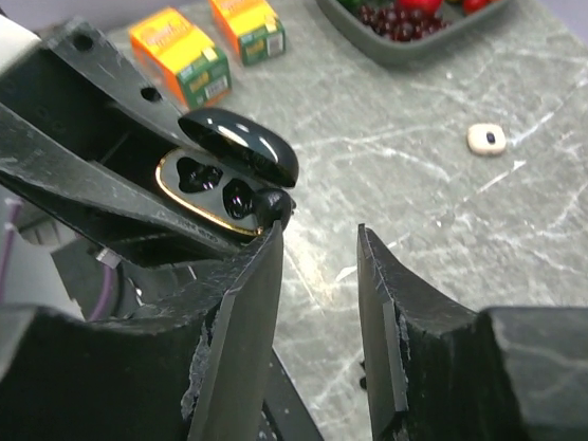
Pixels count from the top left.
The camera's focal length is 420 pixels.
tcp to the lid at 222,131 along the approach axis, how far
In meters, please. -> Roughly 0.033 meters.
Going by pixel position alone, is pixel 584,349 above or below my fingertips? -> Below.
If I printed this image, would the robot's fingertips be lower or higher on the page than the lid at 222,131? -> Lower.
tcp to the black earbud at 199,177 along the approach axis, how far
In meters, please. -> Roughly 0.029 meters.
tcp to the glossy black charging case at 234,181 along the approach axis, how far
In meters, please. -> Roughly 0.027 meters.
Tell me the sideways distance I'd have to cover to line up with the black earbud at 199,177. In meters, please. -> Left: 0.049 meters.
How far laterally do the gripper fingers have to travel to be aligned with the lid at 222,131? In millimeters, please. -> Left: 36 millimeters.
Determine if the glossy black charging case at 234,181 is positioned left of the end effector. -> Yes.
